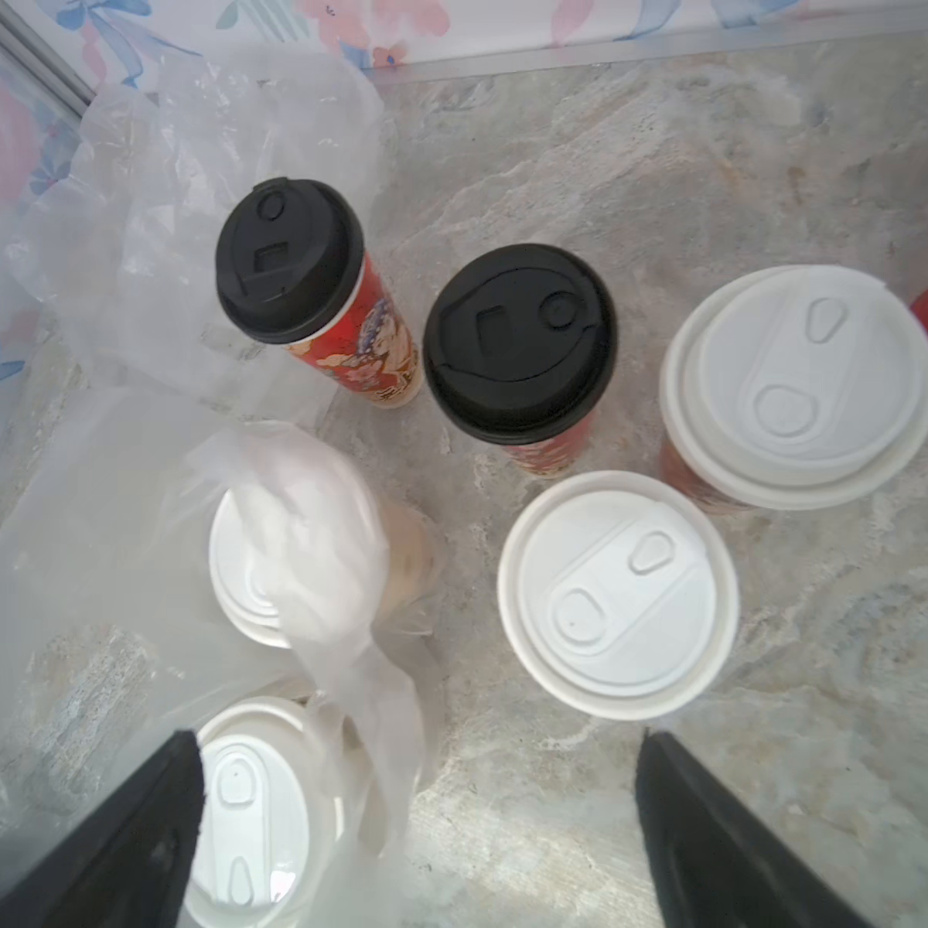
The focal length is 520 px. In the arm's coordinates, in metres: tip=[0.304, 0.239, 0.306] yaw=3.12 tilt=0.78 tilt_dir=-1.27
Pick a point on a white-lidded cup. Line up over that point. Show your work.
White-lidded cup: at (800, 362)
Going straight down, the gripper lands at: (558, 653)
Gap right in the image ≈ 0.108 m
Gap up in the image ≈ 0.109 m
Image right, in the arm's axes = (cos(yaw), sin(yaw)) = (cos(3.12), sin(3.12)) = (-1.000, 0.022)
Image up, in the arm's axes = (-sin(yaw), cos(yaw)) = (-0.022, -1.000)
Move = gap right × image right + gap up × image up = 0.108 × (-1.000, 0.022) + 0.109 × (-0.022, -1.000) = (-0.110, -0.107) m
New position = tip + move = (0.304, 0.239) + (-0.110, -0.107) = (0.194, 0.132) m
Length of the move = √((-0.110)² + (-0.107)²) = 0.153 m
Already lined up (within 0.02 m)? 0.153 ≥ 0.02, so no
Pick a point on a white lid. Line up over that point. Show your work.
White lid: at (620, 607)
Going straight down, the gripper lands at: (558, 653)
Gap right in the image ≈ 0.037 m
Gap up in the image ≈ 0.027 m
Image right, in the arm's axes = (cos(yaw), sin(yaw)) = (cos(3.12), sin(3.12)) = (-1.000, 0.022)
Image up, in the arm's axes = (-sin(yaw), cos(yaw)) = (-0.022, -1.000)
Move = gap right × image right + gap up × image up = 0.037 × (-1.000, 0.022) + 0.027 × (-0.022, -1.000) = (-0.038, -0.026) m
New position = tip + move = (0.304, 0.239) + (-0.038, -0.026) = (0.266, 0.213) m
Length of the move = √((-0.038)² + (-0.026)²) = 0.046 m
Already lined up (within 0.02 m)? 0.046 ≥ 0.02, so no
